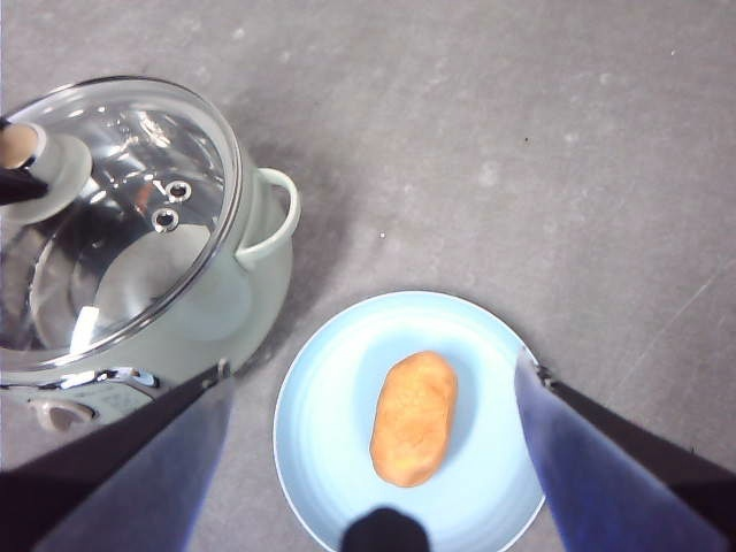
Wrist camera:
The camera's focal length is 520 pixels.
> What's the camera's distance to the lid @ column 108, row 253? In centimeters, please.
47.0 centimeters
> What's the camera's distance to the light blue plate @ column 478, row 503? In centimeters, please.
35.5 centimeters
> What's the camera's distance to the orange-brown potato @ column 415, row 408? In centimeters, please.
33.6 centimeters
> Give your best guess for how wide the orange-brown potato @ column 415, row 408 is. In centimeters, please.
4.9 centimeters
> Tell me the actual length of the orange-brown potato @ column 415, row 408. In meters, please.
0.087 meters
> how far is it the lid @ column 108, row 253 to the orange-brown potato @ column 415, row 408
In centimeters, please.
31.7 centimeters
